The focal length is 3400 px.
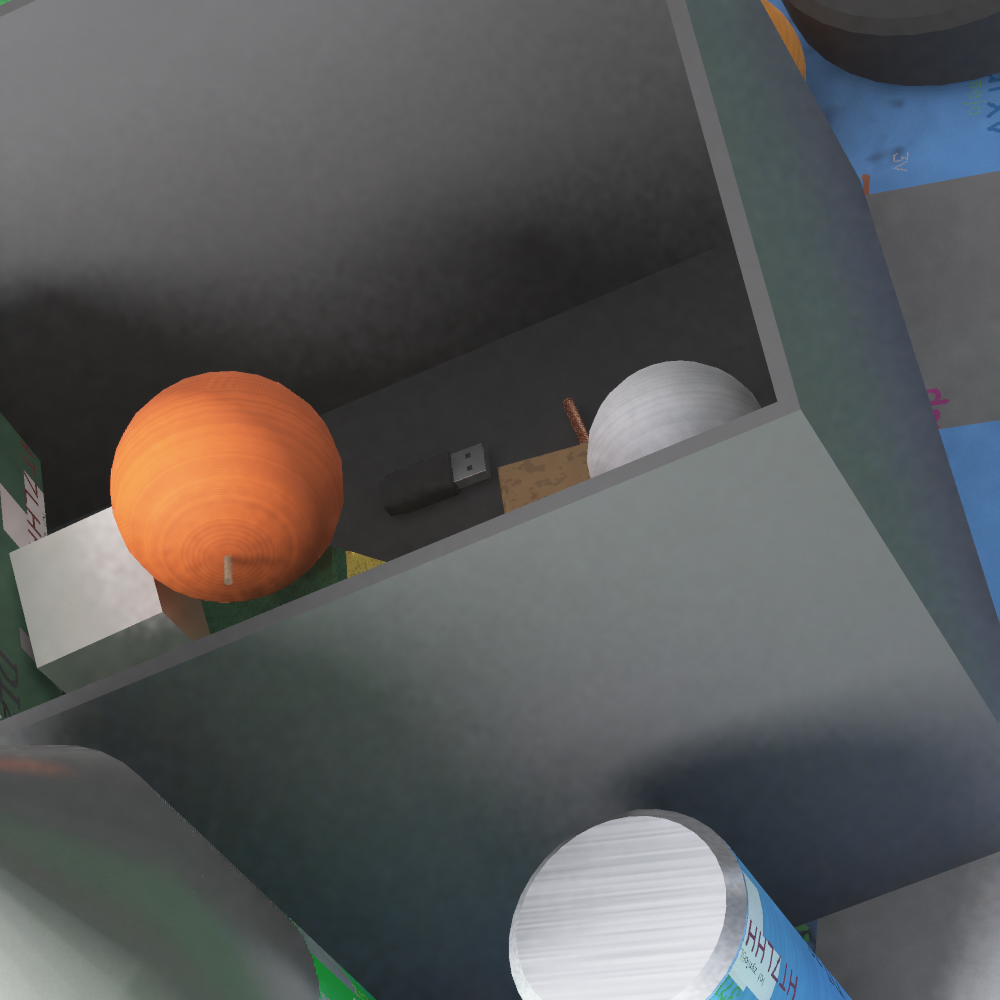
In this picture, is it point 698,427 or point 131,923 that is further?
point 698,427

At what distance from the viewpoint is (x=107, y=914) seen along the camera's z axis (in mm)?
780

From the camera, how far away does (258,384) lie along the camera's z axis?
1001mm

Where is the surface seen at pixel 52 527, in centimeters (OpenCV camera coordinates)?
(-15.7, 1.0, 119.7)

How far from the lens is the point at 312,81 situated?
1051 mm

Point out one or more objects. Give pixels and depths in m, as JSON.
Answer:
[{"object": "block", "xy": [97, 605], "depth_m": 1.024}]

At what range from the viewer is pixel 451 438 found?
1142 mm

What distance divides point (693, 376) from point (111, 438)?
0.244 metres

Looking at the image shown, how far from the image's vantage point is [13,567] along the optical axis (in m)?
1.040

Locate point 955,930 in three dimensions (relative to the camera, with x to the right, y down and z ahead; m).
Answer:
(0.130, 0.122, 0.967)

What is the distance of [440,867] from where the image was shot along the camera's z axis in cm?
93.5

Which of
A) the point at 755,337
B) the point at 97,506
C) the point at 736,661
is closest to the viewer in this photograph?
the point at 736,661

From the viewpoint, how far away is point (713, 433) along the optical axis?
2.667 feet

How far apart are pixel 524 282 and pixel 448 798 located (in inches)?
10.83

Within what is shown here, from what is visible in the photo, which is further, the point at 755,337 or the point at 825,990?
the point at 755,337

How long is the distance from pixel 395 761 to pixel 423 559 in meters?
0.083

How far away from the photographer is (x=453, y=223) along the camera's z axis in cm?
111.0

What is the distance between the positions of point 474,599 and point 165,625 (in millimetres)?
202
